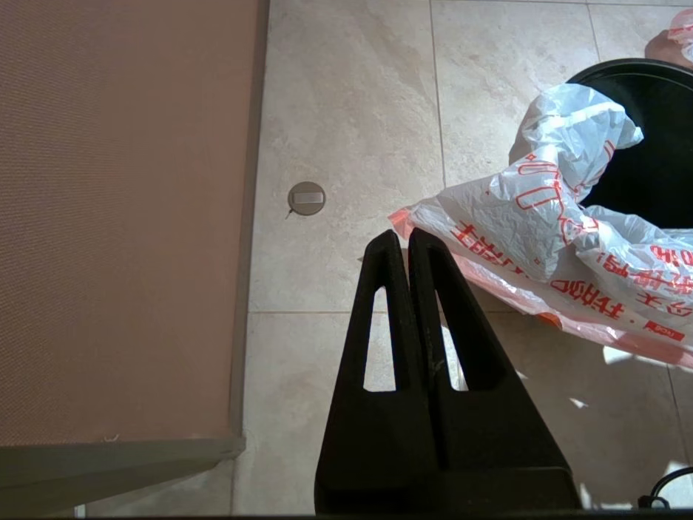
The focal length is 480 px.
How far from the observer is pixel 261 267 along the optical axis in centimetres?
72.0

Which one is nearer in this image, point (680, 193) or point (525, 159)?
point (525, 159)

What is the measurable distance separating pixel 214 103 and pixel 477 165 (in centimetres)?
45.2

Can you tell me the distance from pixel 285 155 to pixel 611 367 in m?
0.59

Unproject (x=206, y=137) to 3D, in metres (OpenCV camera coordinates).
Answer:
(-0.152, -0.133, 0.524)

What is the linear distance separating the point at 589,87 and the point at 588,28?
530 mm

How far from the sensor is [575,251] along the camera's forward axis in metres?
0.45

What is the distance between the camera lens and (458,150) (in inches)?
32.35

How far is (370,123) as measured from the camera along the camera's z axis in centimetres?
83.5

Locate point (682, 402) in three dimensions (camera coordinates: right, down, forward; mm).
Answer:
(470, 199, 660)

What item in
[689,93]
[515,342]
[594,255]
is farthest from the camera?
[515,342]

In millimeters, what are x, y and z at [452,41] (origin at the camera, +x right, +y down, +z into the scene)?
(200, -420, 920)

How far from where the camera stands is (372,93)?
86.1cm

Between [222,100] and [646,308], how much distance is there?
513 millimetres

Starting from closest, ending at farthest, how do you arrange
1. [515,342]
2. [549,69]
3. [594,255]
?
[594,255]
[515,342]
[549,69]

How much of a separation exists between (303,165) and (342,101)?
0.490ft

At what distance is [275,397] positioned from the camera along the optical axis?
0.64 metres

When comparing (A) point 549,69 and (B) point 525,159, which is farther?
(A) point 549,69

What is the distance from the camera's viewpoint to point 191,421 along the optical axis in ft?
1.48

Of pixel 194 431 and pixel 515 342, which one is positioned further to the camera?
pixel 515 342

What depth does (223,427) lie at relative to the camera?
553 millimetres

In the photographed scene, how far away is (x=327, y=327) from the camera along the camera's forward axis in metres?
0.69

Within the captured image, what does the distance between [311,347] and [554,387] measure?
34.5 cm
